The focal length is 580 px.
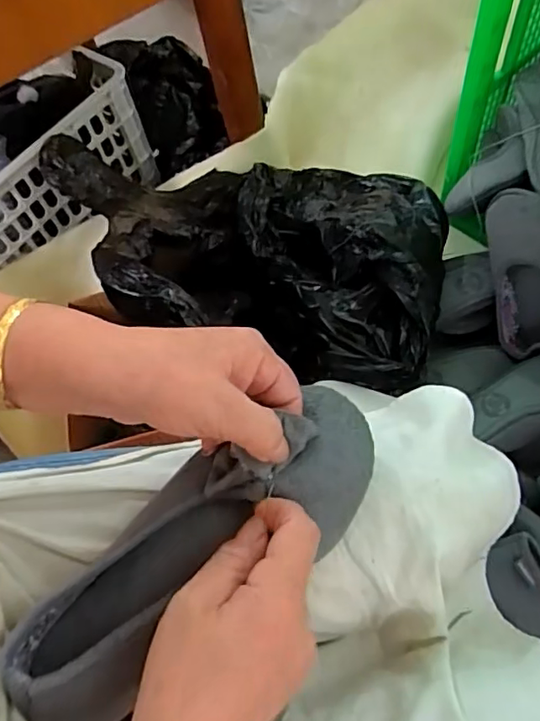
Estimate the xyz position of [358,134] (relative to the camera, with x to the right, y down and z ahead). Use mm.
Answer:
(172, -436, 1082)

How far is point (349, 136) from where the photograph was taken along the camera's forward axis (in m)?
1.08

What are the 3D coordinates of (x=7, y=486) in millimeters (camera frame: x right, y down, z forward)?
(-172, 83, 397)

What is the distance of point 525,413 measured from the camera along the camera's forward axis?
0.68m

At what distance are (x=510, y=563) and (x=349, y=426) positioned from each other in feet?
1.13

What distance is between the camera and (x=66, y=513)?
0.39 m

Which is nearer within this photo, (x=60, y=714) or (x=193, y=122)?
(x=60, y=714)

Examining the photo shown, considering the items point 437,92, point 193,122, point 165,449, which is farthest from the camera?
point 437,92

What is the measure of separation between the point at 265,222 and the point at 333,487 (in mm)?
484

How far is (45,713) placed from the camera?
306mm

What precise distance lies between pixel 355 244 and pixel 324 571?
18.06 inches

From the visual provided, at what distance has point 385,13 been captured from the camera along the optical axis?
3.836 ft

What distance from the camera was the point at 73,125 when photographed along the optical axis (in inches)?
32.41

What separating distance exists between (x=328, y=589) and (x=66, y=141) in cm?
68.3

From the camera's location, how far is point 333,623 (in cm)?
36.2

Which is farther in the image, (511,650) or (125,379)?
(511,650)

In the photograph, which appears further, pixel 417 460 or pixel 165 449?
pixel 165 449

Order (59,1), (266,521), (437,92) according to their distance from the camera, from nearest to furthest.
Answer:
(266,521)
(59,1)
(437,92)

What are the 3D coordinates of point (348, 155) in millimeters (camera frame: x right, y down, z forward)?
(150, -383, 1054)

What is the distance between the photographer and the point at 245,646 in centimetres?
26.1

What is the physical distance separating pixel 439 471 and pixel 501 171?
1.780 feet

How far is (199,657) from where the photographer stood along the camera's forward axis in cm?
26.1

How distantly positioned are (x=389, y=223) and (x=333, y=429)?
42.8cm
